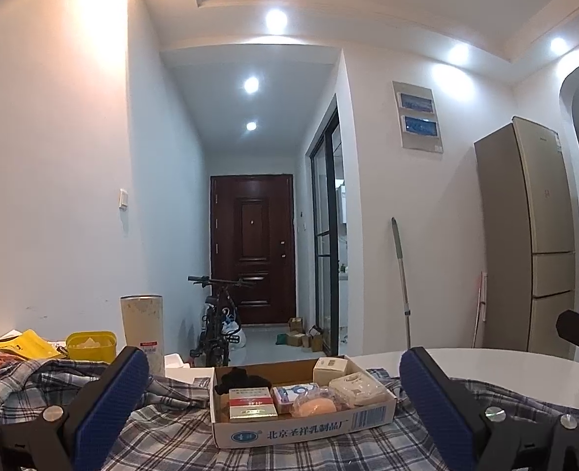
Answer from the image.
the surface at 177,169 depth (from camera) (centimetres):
244
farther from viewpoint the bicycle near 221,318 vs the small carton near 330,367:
bicycle
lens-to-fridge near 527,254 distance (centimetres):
138
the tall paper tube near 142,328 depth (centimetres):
47
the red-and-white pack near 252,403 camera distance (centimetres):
34
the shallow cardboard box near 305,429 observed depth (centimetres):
31
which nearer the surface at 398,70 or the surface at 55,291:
surface at 55,291
